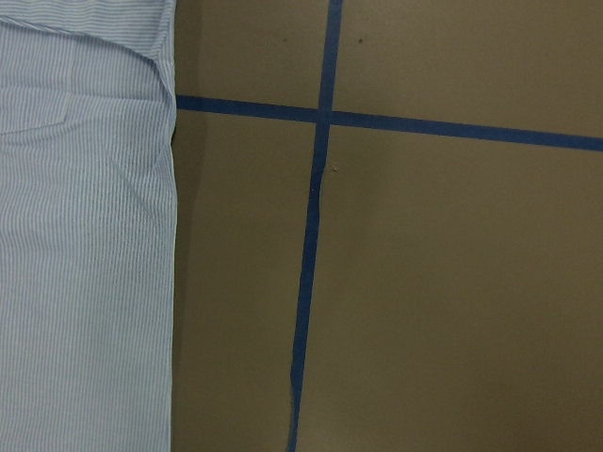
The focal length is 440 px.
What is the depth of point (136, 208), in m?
0.310
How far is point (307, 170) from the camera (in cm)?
31.7
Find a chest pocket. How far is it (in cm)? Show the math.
Position in the image: (36, 58)
Opposite edges: (37, 30), (37, 127)
Size in the image = 127 - 30 = 97 px
Real size ≈ 6.8 cm
Distance = focal length × real size / size in the image = 440 × 6.8 / 97 = 30.8 cm
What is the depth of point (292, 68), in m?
0.314
